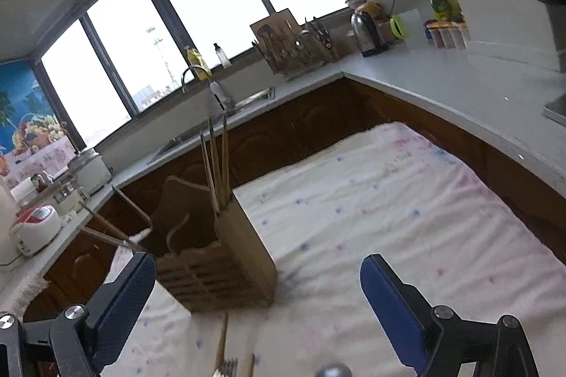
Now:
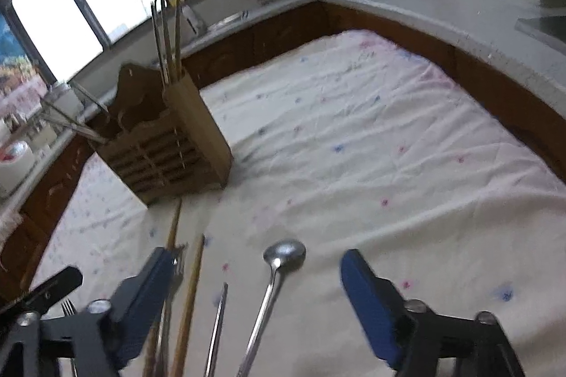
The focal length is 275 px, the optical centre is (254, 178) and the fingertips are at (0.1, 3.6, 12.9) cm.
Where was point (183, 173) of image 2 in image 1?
[230, 293]
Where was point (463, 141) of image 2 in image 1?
[495, 259]
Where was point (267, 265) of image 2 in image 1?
out of view
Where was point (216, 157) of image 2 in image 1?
[264, 279]
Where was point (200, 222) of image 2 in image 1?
[249, 340]
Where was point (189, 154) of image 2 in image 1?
[238, 279]
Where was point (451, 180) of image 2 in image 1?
[483, 301]
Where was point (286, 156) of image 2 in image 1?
[330, 278]
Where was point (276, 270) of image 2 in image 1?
out of view
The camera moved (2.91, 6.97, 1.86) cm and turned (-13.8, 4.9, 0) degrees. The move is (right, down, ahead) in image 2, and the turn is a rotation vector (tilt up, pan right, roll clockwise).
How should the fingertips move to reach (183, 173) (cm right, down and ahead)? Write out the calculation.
Same point in image 1: (230, 293)
Lens distortion: too large to triangulate
Depth ~ 33.4 cm
Right of the camera ~ -8.9 cm
Down from the camera ~ -0.6 cm
From the fingertips = (right, down, depth) - fingertips = (-8.9, -0.6, 33.4) - (0.1, 3.6, 12.9) = (-9.0, -4.2, 20.5) cm
Is that point where the fingertips would close? no
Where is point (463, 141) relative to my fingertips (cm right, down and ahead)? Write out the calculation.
Same point in image 1: (495, 259)
Lens distortion: too large to triangulate
Depth ~ 21.2 cm
Right of the camera ~ 20.7 cm
Down from the camera ~ -3.7 cm
From the fingertips = (right, down, depth) - fingertips = (20.7, -3.7, 21.2) - (0.1, 3.6, 12.9) = (20.6, -7.3, 8.3) cm
Is that point where the fingertips would close? no
